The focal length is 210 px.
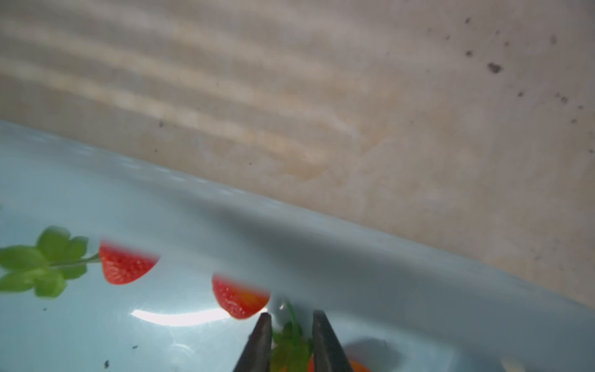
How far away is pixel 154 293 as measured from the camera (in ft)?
0.344

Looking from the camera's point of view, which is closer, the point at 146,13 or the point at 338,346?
the point at 338,346

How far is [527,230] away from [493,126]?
48 millimetres

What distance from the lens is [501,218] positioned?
0.096 metres

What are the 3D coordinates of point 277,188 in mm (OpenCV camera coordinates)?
(-8, -2, 98)

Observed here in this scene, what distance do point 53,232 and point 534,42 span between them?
0.768 ft

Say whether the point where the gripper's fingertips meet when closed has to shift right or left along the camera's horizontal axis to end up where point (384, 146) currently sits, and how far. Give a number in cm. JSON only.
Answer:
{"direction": "right", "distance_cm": 4.1}

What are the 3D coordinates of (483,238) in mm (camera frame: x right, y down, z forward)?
(88, 20, 97)

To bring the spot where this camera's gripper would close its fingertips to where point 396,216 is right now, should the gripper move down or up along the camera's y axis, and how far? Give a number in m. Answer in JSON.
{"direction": "up", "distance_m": 0.040}

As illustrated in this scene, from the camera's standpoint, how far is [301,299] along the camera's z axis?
0.103 meters

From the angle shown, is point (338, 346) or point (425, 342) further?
point (425, 342)

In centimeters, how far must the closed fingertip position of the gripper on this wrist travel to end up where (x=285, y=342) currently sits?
2.1

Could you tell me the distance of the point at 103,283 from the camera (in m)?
0.105

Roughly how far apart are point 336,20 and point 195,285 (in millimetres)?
133

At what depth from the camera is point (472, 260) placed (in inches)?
3.86

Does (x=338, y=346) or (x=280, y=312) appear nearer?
(x=338, y=346)

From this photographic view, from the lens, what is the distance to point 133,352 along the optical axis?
0.356 feet

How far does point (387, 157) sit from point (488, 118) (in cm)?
4.7

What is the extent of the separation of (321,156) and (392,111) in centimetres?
3.7

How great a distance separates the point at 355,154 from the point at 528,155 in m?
0.077

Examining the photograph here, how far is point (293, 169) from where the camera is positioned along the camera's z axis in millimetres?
97

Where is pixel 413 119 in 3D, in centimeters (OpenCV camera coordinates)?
(5.4, -3.1, 9.4)

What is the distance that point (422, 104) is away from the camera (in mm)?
94

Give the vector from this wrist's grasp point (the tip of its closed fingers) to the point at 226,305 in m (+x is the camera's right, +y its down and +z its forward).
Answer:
(-0.032, -0.002, 0.002)

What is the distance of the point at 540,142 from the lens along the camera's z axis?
0.093 meters
